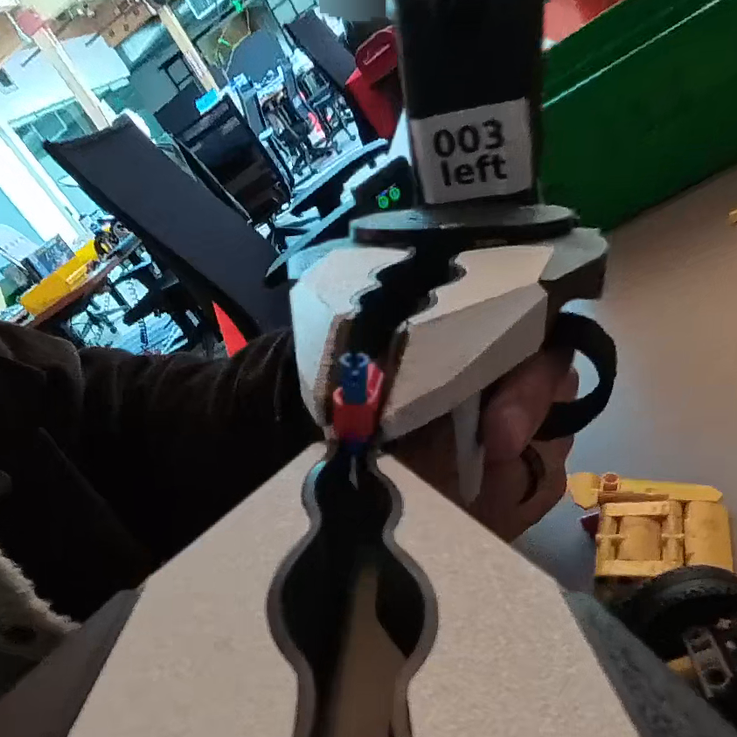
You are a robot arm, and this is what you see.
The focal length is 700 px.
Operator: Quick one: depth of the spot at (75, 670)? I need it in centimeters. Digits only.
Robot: 7.7
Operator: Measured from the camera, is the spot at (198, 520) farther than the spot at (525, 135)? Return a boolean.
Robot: True
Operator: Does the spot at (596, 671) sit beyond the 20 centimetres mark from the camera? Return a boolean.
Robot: False
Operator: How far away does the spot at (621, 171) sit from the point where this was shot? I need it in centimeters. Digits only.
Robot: 54.7
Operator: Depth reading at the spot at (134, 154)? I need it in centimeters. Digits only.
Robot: 137.9
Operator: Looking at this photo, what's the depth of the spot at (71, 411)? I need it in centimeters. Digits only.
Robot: 41.0
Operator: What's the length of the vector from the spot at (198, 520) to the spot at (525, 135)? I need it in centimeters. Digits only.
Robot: 27.2
